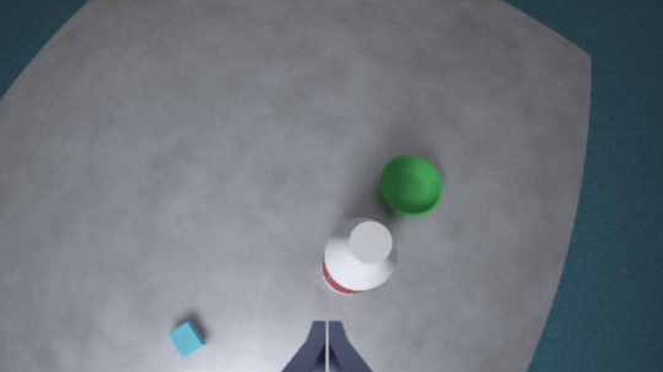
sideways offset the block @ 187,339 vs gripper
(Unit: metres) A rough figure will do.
Best guess: 0.15 m left.
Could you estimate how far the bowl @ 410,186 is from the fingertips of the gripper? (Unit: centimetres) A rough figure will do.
Around 30 cm to the bowl @ 410,186.
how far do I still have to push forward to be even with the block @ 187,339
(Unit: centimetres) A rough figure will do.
About 18 cm, forward only.
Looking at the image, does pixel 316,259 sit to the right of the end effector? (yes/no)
No.
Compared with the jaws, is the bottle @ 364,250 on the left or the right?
Pretty sure it's right.
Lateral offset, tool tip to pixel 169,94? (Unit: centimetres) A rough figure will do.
Approximately 23 cm left.
